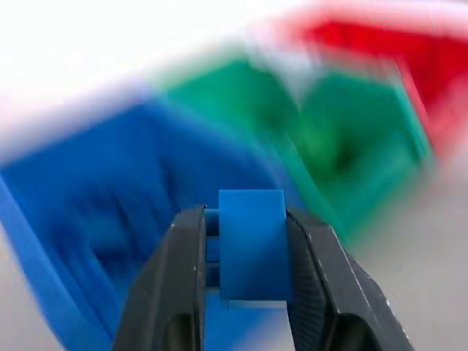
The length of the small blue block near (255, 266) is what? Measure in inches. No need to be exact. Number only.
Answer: 1
